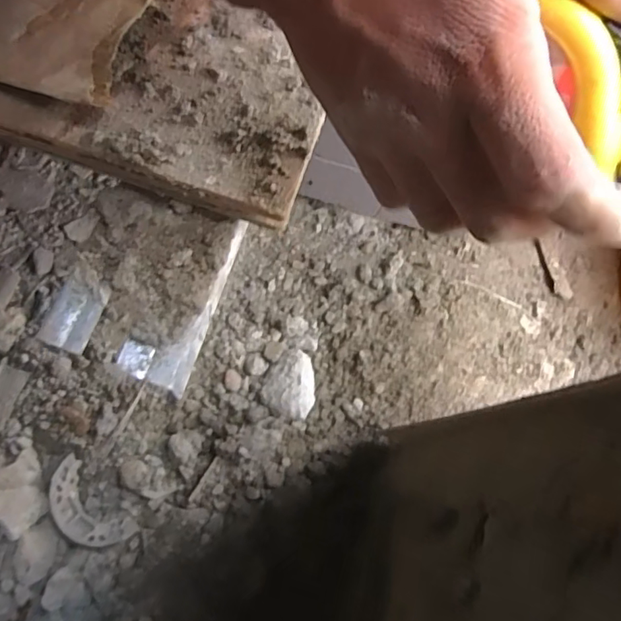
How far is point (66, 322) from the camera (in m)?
0.265
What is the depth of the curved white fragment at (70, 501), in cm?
50.6
